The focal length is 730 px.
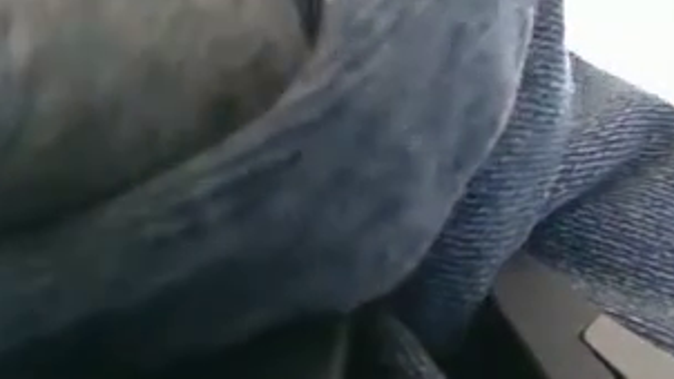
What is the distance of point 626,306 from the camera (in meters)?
0.091

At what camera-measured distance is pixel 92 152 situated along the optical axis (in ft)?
0.245

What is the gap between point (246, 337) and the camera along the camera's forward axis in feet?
0.222

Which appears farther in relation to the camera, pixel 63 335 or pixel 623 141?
pixel 623 141

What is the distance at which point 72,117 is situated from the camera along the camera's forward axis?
2.88 inches

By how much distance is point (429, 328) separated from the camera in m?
0.083

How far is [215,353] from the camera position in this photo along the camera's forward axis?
66mm

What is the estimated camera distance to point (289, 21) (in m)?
0.080

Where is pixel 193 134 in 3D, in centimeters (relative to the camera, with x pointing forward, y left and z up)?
(7.8, 1.6, 0.6)

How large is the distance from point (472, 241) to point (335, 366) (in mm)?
26

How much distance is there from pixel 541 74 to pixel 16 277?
64 millimetres

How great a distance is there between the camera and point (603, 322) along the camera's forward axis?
73mm

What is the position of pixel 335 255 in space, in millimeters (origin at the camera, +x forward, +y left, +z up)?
(76, 0, -7)

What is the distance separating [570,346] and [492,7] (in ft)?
0.117

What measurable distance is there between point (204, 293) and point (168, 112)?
19 mm

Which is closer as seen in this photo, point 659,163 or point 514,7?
point 514,7

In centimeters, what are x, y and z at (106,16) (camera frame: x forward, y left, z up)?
(7.4, 2.4, 1.8)

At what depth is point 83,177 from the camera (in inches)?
2.95

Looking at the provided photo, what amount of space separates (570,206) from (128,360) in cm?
6.0

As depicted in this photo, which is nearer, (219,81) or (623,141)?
(219,81)

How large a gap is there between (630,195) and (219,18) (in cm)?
6.0
